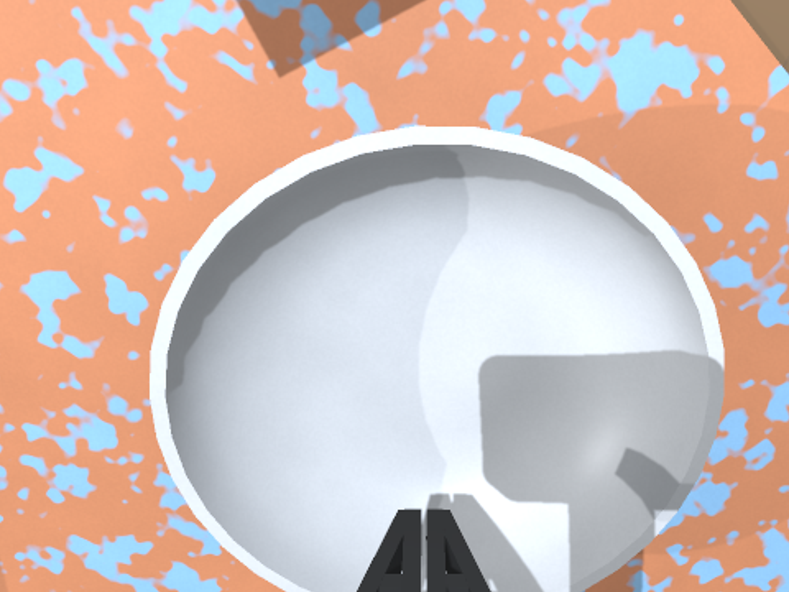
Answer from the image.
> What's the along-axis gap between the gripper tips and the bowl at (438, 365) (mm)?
39 mm
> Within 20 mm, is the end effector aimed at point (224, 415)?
No
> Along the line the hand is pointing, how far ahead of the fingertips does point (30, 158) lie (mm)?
41 mm
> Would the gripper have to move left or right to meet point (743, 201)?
Right
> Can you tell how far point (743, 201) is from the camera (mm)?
169 mm
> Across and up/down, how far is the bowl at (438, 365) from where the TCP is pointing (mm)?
Right: 3 mm; up: 14 mm
